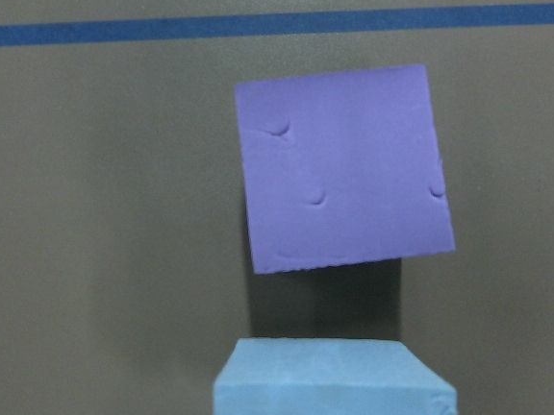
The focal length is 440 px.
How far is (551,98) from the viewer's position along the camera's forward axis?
0.20 metres

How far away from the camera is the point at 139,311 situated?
19.3cm

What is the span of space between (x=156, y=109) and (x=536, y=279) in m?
0.18

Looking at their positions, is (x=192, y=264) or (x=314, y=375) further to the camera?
(x=192, y=264)

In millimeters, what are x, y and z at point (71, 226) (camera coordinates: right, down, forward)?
(-91, 8, 197)

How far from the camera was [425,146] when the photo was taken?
13.7 centimetres

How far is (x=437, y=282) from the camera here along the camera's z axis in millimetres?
193

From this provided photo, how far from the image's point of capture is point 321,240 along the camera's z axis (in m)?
0.14

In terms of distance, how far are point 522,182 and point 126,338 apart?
188mm

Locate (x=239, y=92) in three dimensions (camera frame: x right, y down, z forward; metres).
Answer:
(-0.012, -0.036, 0.140)

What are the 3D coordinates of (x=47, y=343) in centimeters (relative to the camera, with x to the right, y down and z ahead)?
(-9.9, 5.9, 19.2)

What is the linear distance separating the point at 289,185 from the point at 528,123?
0.13 metres

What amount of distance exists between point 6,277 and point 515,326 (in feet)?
0.73

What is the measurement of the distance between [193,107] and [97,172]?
0.170 feet

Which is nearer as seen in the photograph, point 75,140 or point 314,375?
point 314,375

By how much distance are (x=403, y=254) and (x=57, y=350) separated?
0.500 ft

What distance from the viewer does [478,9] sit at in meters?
0.20

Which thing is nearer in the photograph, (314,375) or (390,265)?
(314,375)

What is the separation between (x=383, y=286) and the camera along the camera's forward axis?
0.19m

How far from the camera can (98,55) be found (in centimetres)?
20.4

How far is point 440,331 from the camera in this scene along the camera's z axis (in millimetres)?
192
